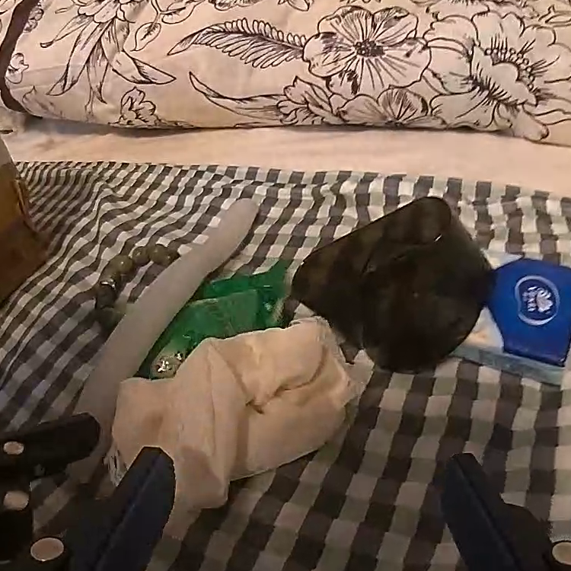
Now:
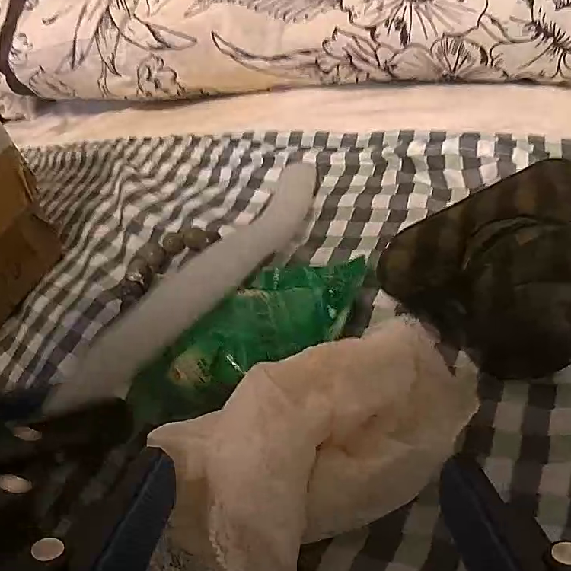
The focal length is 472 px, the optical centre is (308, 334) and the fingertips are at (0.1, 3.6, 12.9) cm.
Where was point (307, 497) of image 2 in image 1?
[235, 444]
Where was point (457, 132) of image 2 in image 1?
[385, 174]
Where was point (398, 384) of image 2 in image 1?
[306, 366]
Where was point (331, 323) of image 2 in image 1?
[268, 316]
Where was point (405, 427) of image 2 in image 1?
[309, 399]
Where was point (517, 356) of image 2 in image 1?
[406, 354]
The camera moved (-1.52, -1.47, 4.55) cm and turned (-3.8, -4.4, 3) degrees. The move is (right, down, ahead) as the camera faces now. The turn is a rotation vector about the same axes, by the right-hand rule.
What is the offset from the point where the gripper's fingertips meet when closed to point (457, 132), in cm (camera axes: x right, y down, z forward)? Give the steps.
Same point in image 1: (385, 174)
Lens distortion: too large to triangulate
Estimated depth ≈ 24.0 cm
Right of the camera ≈ 8.4 cm
Down from the camera ≈ -11.5 cm
Offset = (right, down, depth) - fingertips = (8.4, -11.5, 24.0) - (0.1, 3.6, 12.9) = (8.3, -15.1, 11.1) cm
Between the fingers? no
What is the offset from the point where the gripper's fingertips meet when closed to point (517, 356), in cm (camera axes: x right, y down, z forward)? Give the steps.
Same point in image 1: (406, 354)
Lens distortion: too large to triangulate
Estimated depth ≈ 14.0 cm
Right of the camera ≈ 6.7 cm
Down from the camera ≈ 0.7 cm
Offset = (right, down, depth) - fingertips = (6.7, 0.7, 14.0) - (0.1, 3.6, 12.9) = (6.6, -2.9, 1.1) cm
Between the fingers? no
